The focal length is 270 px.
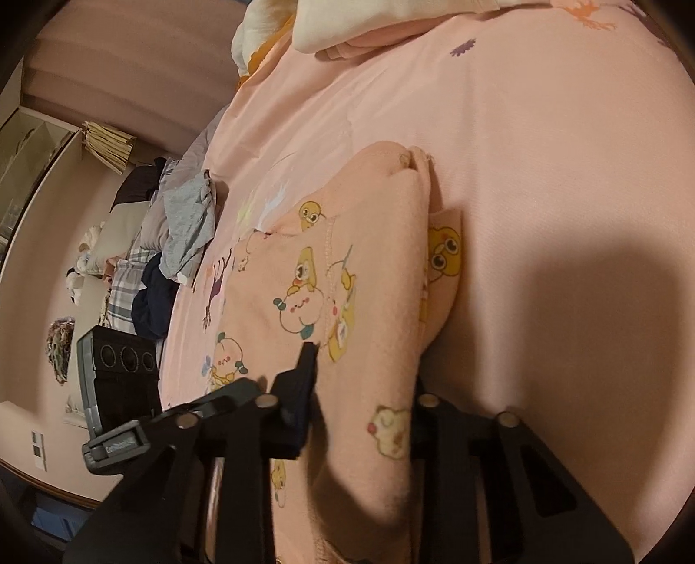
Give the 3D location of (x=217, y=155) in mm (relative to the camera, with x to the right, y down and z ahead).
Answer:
(-280, -275, 468)

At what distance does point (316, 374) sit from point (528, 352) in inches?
2.95

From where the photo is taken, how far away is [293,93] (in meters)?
0.316

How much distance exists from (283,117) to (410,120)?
0.303 m

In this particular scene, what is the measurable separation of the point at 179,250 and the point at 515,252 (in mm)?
651

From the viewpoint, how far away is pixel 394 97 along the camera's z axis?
0.167 m

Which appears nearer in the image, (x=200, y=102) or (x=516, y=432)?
(x=516, y=432)

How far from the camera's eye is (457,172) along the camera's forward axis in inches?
4.28

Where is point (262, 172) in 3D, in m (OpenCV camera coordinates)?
(-0.134, -0.172, 0.367)

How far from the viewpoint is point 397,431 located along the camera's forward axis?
0.063 metres

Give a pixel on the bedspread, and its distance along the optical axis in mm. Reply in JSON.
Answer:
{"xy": [564, 173], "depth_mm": 69}

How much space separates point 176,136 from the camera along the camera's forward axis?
1.107 meters

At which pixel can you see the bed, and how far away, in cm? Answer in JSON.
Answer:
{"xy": [550, 145], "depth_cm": 7.4}

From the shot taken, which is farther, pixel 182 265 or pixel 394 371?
pixel 182 265

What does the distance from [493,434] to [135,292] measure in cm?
105.9

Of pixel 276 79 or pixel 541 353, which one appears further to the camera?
pixel 276 79

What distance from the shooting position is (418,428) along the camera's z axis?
7.0 centimetres

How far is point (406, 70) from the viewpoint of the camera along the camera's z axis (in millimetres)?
167

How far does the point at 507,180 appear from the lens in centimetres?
8.9
